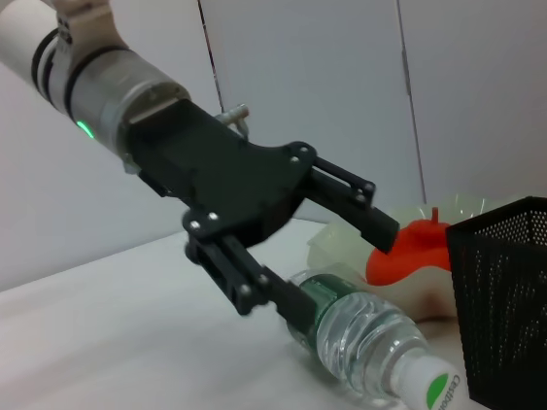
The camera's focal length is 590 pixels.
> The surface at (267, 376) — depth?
43.6 centimetres
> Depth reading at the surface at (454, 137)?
59.6 centimetres
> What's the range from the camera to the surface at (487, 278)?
31.5 centimetres
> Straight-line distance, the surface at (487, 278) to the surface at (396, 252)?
16.3 centimetres
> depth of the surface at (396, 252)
47.7 centimetres
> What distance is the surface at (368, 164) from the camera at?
71.4 centimetres
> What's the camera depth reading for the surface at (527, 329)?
30.0 centimetres
